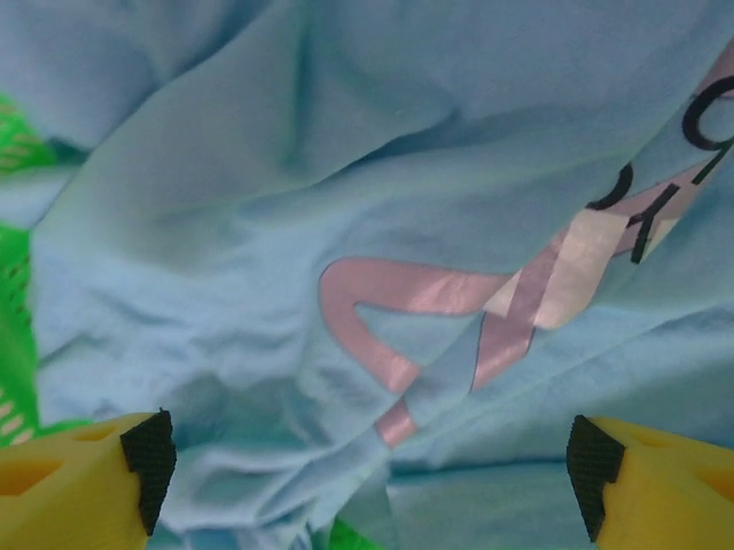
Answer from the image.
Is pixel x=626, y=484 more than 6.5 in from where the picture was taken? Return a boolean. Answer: false
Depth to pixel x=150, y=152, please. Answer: The camera is 14.6 cm from pixel x=150, y=152.
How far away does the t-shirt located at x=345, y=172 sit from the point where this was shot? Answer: Around 14.1 cm.
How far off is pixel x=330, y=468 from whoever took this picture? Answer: I'd estimate 17.2 cm.
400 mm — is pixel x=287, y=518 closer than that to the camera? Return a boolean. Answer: true
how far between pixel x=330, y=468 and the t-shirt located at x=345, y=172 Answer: They're about 11.0 cm apart.
